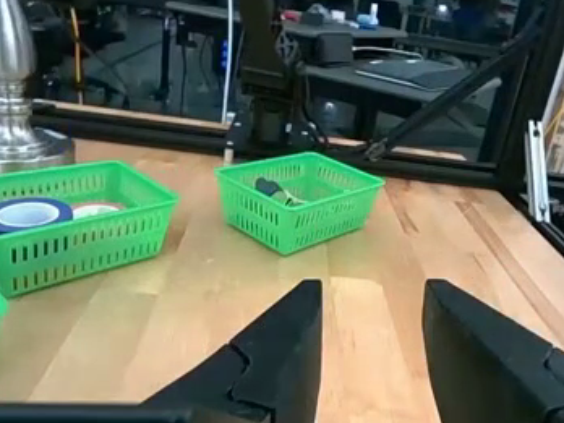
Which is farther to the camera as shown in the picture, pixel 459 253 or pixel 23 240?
pixel 459 253

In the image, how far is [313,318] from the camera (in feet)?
0.281

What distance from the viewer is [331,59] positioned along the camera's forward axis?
125.2 centimetres

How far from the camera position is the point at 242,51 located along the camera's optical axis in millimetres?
663

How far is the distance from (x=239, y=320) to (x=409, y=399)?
138 mm

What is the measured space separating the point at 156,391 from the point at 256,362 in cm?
27.8

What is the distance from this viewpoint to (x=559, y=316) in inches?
18.43

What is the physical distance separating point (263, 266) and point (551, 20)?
1.686 feet

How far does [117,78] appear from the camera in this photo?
316.4 centimetres

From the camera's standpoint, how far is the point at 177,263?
47.0cm

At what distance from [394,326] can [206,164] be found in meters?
0.384

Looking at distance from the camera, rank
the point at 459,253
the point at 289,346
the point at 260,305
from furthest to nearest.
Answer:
the point at 459,253 → the point at 260,305 → the point at 289,346

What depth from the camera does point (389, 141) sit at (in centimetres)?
75.4

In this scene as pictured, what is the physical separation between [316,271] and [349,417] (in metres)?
0.180

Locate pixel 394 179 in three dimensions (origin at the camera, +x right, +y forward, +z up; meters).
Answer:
(0.166, 0.763, 0.047)

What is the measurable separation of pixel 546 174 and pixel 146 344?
59.8 centimetres

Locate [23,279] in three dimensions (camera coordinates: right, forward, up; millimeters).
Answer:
(-187, 394, -50)

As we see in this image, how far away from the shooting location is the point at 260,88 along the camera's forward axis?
704 mm

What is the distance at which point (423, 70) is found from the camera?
1309 mm

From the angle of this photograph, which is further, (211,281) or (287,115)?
(287,115)

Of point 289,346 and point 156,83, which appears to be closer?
point 289,346

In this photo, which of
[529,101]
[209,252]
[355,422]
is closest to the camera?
[355,422]

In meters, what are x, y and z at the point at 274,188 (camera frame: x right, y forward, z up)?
(-0.007, 0.584, 0.025)
